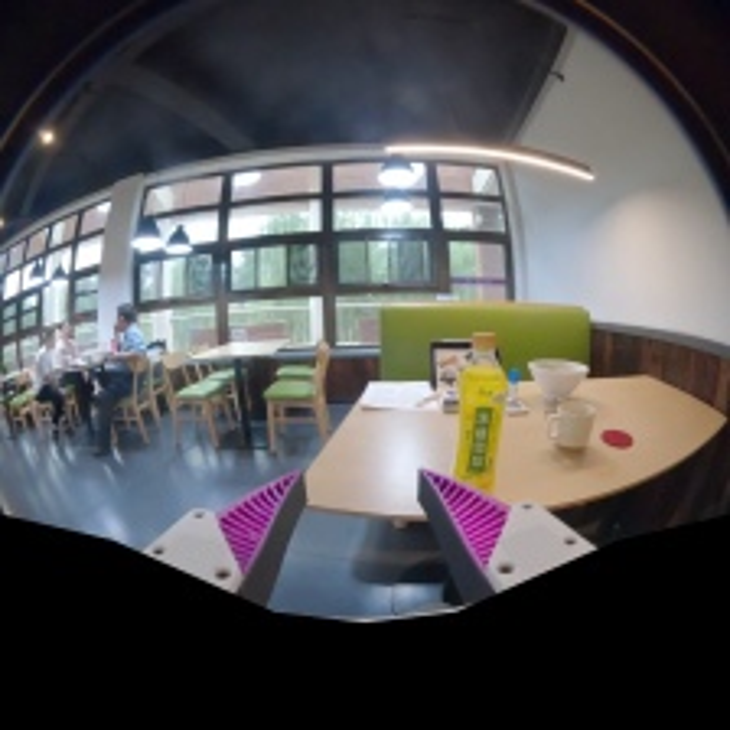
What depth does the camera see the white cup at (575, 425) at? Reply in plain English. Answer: The estimated depth of the white cup at (575, 425) from the camera is 405 millimetres.
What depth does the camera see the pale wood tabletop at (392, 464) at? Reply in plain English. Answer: The estimated depth of the pale wood tabletop at (392, 464) from the camera is 473 millimetres.
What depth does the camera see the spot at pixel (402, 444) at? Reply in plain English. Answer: The estimated depth of the spot at pixel (402, 444) from the camera is 548 millimetres.
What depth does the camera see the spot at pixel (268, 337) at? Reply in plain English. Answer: The estimated depth of the spot at pixel (268, 337) from the camera is 3205 millimetres.
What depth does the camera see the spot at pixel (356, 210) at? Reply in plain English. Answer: The estimated depth of the spot at pixel (356, 210) from the camera is 2988 millimetres.
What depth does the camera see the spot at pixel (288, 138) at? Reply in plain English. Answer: The estimated depth of the spot at pixel (288, 138) from the camera is 2390 millimetres.
